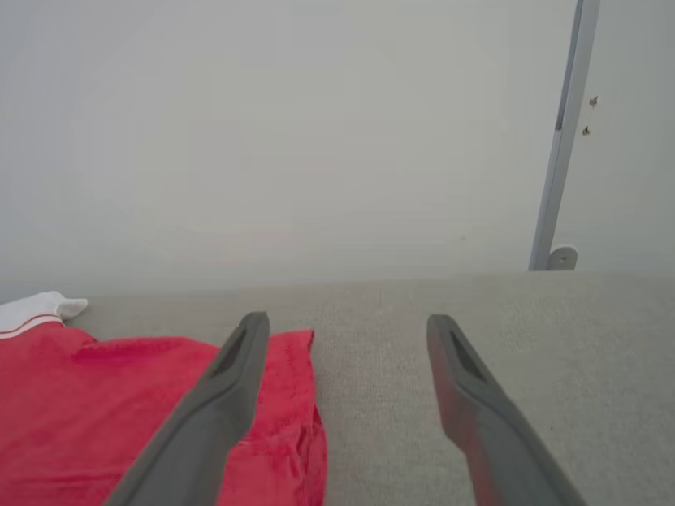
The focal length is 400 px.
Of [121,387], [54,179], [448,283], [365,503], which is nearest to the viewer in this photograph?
[365,503]

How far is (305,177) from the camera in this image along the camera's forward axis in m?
0.53

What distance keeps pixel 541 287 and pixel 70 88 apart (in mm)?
565

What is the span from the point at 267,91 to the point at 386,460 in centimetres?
40.4

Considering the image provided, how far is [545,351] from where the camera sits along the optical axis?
311mm

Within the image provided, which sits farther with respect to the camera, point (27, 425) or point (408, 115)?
point (408, 115)

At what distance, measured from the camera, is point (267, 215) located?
553 millimetres

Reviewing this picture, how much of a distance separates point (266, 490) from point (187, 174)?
1.360 feet

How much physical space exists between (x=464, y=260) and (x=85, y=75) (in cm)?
53.4

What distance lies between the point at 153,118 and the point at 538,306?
479mm

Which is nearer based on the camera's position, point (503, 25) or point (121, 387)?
point (121, 387)

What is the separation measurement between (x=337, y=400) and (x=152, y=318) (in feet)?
0.73

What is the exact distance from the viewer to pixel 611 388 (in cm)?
27.5

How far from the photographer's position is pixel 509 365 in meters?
0.30

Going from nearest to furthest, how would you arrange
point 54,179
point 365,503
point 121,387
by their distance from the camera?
point 365,503
point 121,387
point 54,179

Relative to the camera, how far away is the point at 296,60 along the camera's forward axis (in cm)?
45.0

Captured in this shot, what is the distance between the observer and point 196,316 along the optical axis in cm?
39.8

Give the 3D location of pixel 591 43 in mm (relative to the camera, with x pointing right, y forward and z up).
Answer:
(296, 455, 245)

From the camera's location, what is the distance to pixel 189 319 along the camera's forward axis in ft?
1.29

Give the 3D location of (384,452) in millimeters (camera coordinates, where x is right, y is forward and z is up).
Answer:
(30, 250, -125)

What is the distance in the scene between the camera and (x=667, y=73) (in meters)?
0.47

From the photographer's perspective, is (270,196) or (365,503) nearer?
(365,503)

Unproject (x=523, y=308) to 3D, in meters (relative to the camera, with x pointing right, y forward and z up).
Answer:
(0.168, 0.359, -0.050)
